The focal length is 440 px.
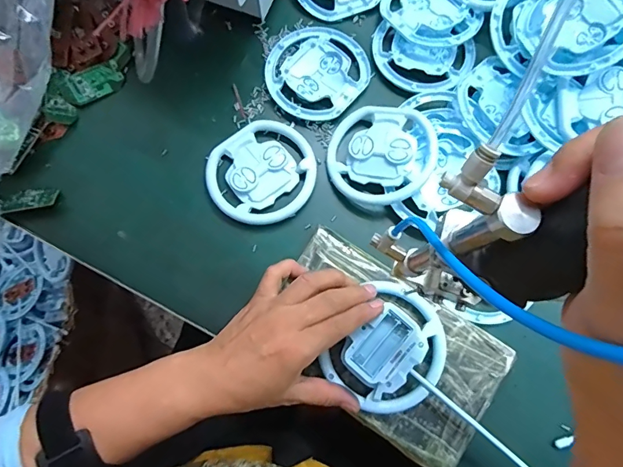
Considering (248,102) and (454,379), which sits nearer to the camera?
(454,379)

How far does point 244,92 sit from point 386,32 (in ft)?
0.538

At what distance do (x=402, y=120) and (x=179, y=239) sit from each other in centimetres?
24.2

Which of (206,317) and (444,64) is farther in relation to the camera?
(444,64)

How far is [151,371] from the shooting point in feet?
1.113

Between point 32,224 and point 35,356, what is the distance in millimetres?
440

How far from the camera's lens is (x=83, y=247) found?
16.50 inches

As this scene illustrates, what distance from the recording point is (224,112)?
451 millimetres

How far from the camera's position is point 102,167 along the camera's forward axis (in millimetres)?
444

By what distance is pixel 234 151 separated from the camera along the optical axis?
0.434m

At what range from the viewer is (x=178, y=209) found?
0.426 m

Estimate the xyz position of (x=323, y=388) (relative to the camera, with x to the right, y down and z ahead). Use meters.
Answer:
(0.010, 0.120, 0.343)

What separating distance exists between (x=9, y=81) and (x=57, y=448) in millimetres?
295

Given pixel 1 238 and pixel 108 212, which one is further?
pixel 1 238

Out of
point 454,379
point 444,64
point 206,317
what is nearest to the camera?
point 454,379

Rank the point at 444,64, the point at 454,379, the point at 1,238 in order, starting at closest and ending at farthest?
1. the point at 454,379
2. the point at 444,64
3. the point at 1,238

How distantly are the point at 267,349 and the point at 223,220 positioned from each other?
0.485 feet

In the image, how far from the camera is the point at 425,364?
14.57 inches

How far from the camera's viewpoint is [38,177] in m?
0.436

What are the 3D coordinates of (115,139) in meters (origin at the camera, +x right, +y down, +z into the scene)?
(-0.199, -0.095, 0.451)

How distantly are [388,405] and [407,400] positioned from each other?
15 mm

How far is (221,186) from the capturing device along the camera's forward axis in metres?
0.431

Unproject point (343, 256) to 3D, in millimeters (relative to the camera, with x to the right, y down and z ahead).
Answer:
(29, 21, 395)
